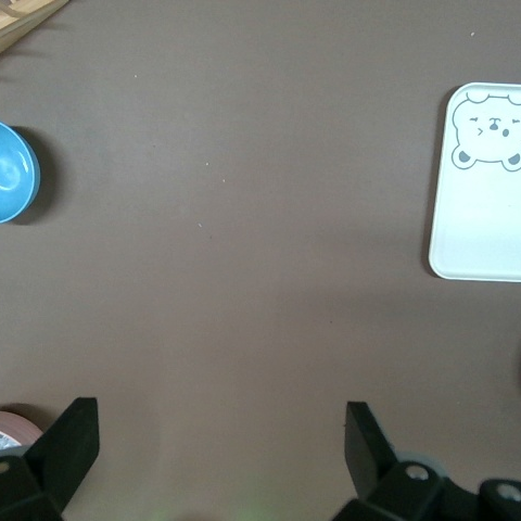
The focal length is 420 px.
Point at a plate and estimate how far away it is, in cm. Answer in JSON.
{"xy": [512, 221], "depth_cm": 59.4}
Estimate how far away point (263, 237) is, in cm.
60.0
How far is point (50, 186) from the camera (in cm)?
58.8
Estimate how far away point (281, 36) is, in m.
0.551
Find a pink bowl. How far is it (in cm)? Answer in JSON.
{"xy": [5, 423], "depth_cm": 59.4}
